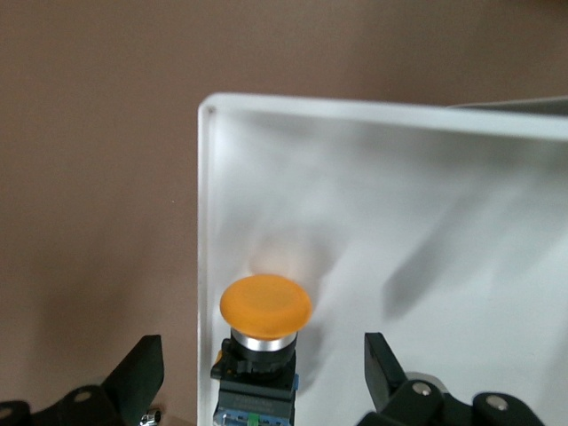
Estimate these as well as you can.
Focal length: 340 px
Input: what depth is the spot at (380, 76) at
(Unit: millimeters) Just the number.
Output: 326
Input: Tell me the distance from the viewpoint to the spot at (31, 200). (Unit: millimeters) Just the number.
Output: 391
Input: Kindly provide the distance between the spot at (380, 76) and the spot at (363, 56). (Unit: millimeters) Just the number.
Output: 25
Input: 620 mm — is the spot at (419, 91) closer than that to the camera? Answer yes or no.
Output: Yes
Input: From the camera, how far is the spot at (316, 199) in millimeters? Just the number.
Output: 224
